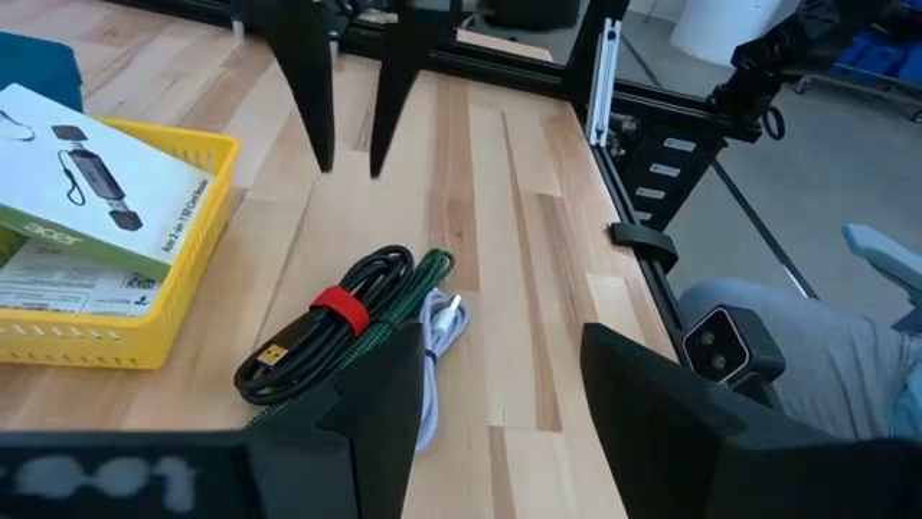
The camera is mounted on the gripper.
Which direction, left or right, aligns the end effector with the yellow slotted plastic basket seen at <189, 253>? left
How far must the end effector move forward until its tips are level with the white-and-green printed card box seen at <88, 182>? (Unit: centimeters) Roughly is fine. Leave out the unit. 14
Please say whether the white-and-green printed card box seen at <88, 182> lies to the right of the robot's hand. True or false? False
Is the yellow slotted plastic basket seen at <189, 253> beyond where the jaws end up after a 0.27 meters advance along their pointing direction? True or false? False
